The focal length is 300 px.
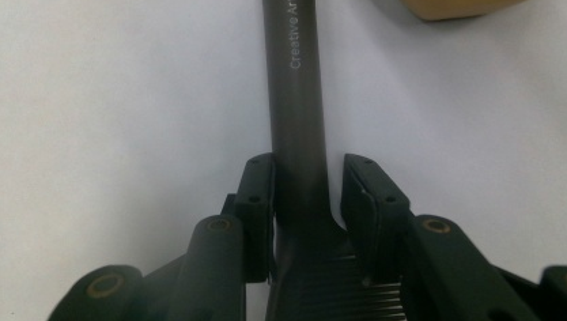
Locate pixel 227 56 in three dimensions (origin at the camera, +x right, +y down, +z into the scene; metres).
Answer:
(-0.022, -0.041, 0.116)

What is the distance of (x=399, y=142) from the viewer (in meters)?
0.110

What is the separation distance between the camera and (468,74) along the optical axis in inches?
4.29

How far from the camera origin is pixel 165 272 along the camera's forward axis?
0.062m

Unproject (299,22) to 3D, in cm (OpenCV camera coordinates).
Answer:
(0.5, -4.0, 8.5)

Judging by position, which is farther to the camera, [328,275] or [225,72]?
[225,72]

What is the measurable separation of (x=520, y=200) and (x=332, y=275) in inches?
3.06

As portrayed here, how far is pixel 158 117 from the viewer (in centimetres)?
11.7

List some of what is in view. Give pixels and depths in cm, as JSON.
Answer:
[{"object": "dark comb", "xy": [294, 98], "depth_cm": 8.6}]

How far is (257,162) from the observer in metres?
0.092

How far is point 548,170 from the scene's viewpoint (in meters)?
0.105

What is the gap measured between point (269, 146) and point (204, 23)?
5.6 cm

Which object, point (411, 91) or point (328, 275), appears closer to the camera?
point (328, 275)

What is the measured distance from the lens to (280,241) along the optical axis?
3.40 inches

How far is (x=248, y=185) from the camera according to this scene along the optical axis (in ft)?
0.255

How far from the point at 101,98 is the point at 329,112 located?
92 mm

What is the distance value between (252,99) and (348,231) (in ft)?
0.201
